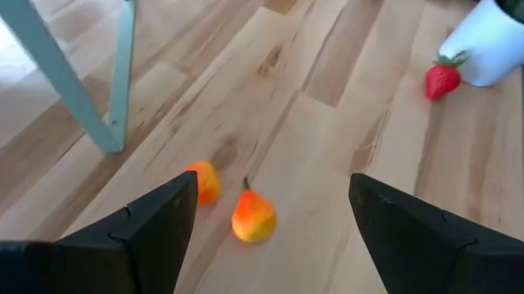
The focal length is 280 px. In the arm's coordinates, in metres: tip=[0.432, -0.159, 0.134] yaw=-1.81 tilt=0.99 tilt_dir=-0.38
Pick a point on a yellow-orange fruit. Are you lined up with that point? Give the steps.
Yellow-orange fruit: pixel (207, 179)
Going straight down, the gripper lands at: (229, 256)
Offset right in the picture ~ -0.022 m
Offset up in the picture ~ 0.043 m
Picture right, in the arm's axes = (cos(yaw), sin(yaw)) = (cos(-1.81), sin(-1.81)) = (-0.237, -0.972)
Picture up, in the arm's axes = (-sin(yaw), cos(yaw)) = (0.972, -0.237)
Move = offset right * picture right + offset up * picture up = -0.022 * (-0.237, -0.972) + 0.043 * (0.972, -0.237) = (0.047, 0.011) m
Goal = tip + move = (0.432, -0.159) + (0.047, 0.011) = (0.479, -0.148) m
Length of the move = sqrt(0.047**2 + 0.011**2) = 0.048 m
Lined up (within 0.02 m)? 0.048 >= 0.02, so no
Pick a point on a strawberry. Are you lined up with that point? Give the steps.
Strawberry: pixel (443, 75)
Going straight down, the gripper lands at: (229, 256)
Offset right in the picture ~ 0.204 m
Offset up in the picture ~ 0.170 m
Picture right, in the arm's axes = (cos(yaw), sin(yaw)) = (cos(-1.81), sin(-1.81)) = (-0.237, -0.972)
Picture up, in the arm's axes = (-sin(yaw), cos(yaw)) = (0.972, -0.237)
Move = offset right * picture right + offset up * picture up = 0.204 * (-0.237, -0.972) + 0.170 * (0.972, -0.237) = (0.117, -0.239) m
Goal = tip + move = (0.432, -0.159) + (0.117, -0.239) = (0.549, -0.398) m
Length of the move = sqrt(0.117**2 + (-0.239)**2) = 0.266 m
Lined up (within 0.02 m)? 0.266 >= 0.02, so no
